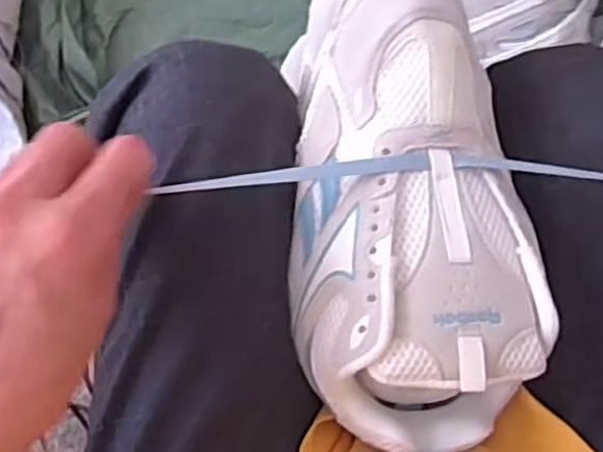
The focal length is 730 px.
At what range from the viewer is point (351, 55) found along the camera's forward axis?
36.0 cm

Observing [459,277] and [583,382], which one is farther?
[583,382]

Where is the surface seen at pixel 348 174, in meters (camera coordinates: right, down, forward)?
(0.023, -0.026, 0.359)

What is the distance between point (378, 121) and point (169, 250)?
0.120 m

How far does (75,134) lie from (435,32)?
17.4cm

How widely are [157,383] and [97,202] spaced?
0.362 ft

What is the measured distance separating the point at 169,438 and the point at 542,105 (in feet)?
0.852

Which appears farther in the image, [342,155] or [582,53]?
[582,53]

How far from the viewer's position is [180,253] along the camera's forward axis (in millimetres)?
358

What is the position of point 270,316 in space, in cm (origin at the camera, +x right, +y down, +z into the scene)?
(-1.5, 4.5, 37.0)

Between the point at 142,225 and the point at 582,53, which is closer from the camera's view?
the point at 142,225

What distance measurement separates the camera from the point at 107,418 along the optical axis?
14.43 inches

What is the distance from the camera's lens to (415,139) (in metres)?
0.351

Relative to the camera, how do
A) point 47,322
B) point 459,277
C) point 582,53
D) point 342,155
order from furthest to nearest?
point 582,53
point 342,155
point 459,277
point 47,322

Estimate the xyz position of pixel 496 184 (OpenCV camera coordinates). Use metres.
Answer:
(0.095, -0.020, 0.355)

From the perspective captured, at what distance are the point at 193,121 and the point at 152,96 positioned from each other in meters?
0.032

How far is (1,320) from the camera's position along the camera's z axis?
0.882 ft

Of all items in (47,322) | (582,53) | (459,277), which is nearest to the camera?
(47,322)

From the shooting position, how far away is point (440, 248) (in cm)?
33.5

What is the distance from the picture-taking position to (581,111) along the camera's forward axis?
38.8 centimetres

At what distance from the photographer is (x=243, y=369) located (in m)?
0.358

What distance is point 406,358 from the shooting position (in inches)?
12.82

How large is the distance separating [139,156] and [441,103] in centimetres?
14.7
